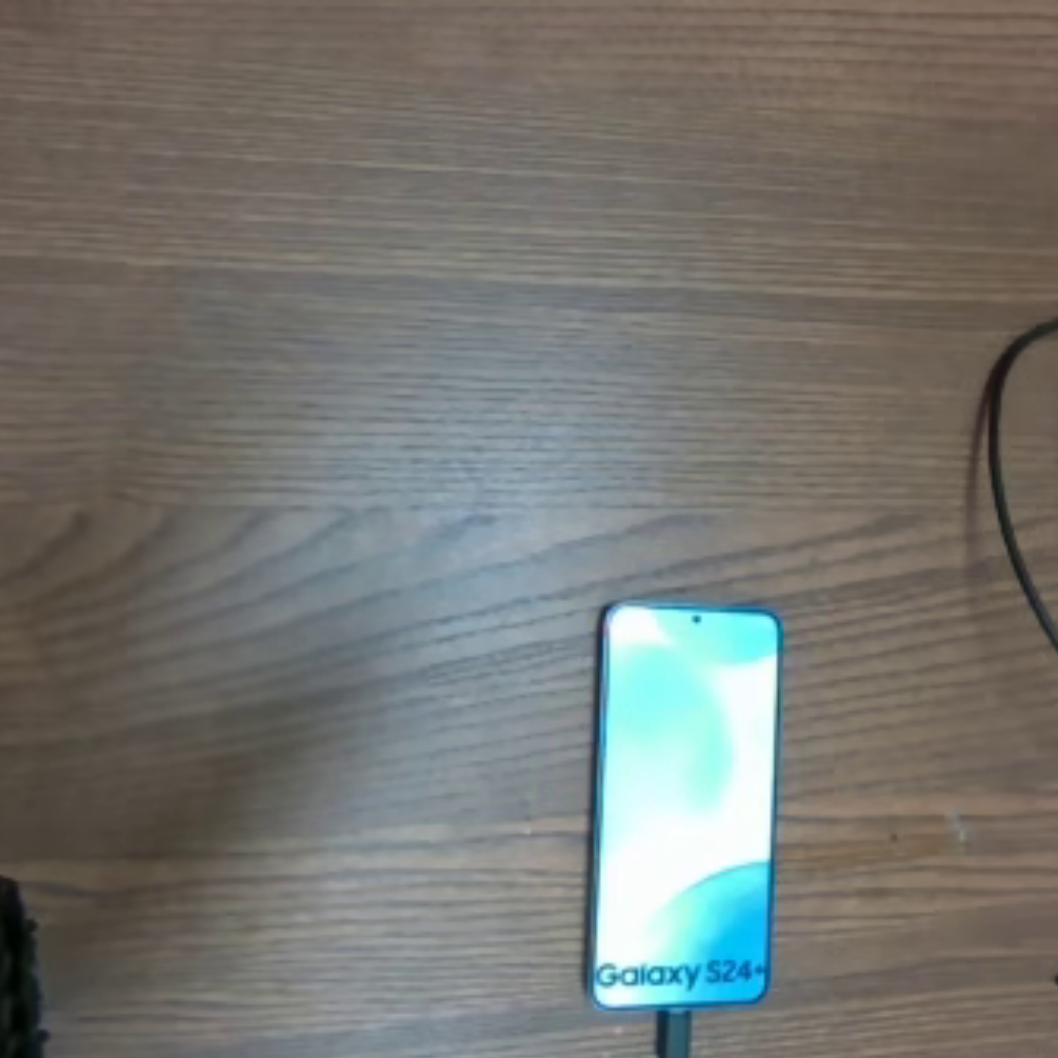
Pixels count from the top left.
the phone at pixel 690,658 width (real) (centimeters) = 7
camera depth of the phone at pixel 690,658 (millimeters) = 407
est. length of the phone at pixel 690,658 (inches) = 6
